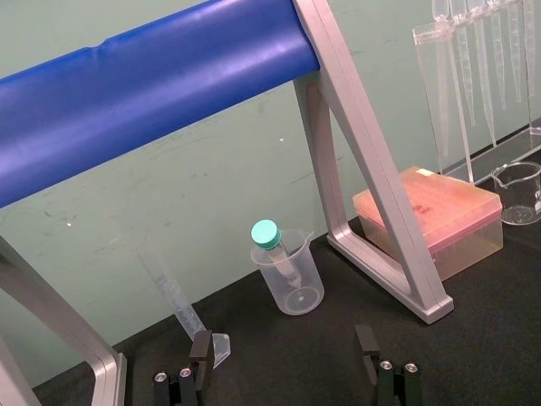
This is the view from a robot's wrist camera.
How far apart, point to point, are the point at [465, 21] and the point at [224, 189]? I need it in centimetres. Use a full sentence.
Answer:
The distance from the point at [465, 21] to the point at [224, 189] is 49.9 centimetres.
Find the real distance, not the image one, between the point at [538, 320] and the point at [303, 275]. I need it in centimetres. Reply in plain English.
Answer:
Straight-line distance, the point at [538, 320] to the point at [303, 275]: 17.4 centimetres.
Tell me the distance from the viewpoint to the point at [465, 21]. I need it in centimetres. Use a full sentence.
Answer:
The point at [465, 21] has a depth from the camera of 26.6 centimetres.
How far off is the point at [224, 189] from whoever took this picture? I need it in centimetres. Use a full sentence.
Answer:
Looking through the camera, the point at [224, 189] is about 69.2 centimetres away.
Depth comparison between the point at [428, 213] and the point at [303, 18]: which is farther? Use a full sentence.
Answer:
Out of the point at [428, 213] and the point at [303, 18], the one further from the camera is the point at [428, 213].
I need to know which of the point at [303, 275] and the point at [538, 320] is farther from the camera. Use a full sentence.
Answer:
Between the point at [303, 275] and the point at [538, 320], the greater distance from the camera belongs to the point at [303, 275].
